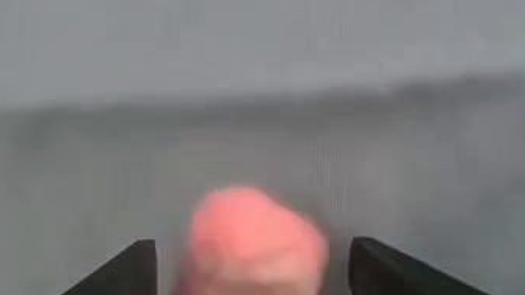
**Question:** What is the full left/right, up/down, forward/back move of the jaws toward the pink fruit @ 250,274? Tell me briefly.
**Answer:** 0.1 centimeters to the left, 0.1 centimeters down and 0.5 centimeters back, relative to the hand.

